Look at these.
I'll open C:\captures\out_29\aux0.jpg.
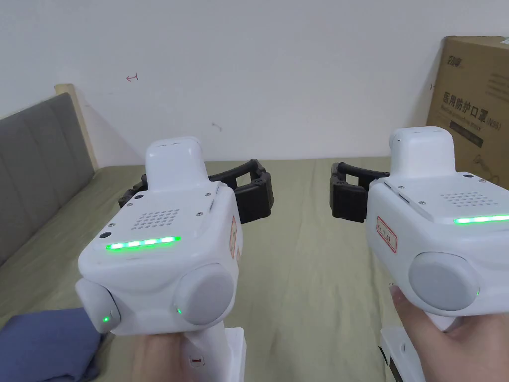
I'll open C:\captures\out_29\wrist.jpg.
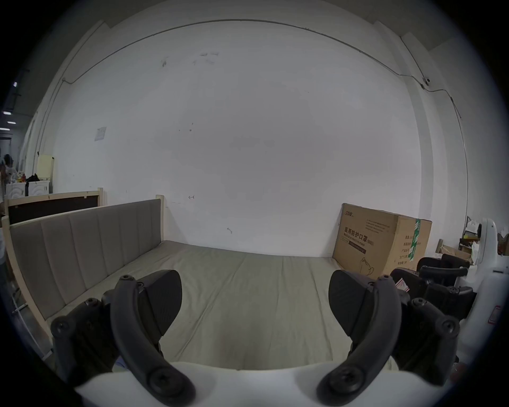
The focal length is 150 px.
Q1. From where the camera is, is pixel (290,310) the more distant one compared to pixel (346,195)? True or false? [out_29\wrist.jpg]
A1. False.

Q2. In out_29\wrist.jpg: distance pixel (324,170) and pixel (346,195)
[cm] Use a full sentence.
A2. The straight-line distance between pixel (324,170) and pixel (346,195) is 29.7 centimeters.

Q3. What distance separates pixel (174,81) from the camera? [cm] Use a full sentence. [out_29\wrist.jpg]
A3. Measured from the camera, pixel (174,81) is 98.7 centimeters away.

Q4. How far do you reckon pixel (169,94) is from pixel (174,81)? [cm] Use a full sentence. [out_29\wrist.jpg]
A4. In the real scene, pixel (169,94) and pixel (174,81) are separated by 15.9 centimeters, point to point.

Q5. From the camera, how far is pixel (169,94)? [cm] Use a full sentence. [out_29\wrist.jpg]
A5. The camera is separated from pixel (169,94) by 100.2 centimeters.

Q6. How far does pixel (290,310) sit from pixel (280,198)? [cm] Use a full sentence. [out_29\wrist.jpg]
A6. Between pixel (280,198) and pixel (290,310), the distance is 77.2 centimeters.

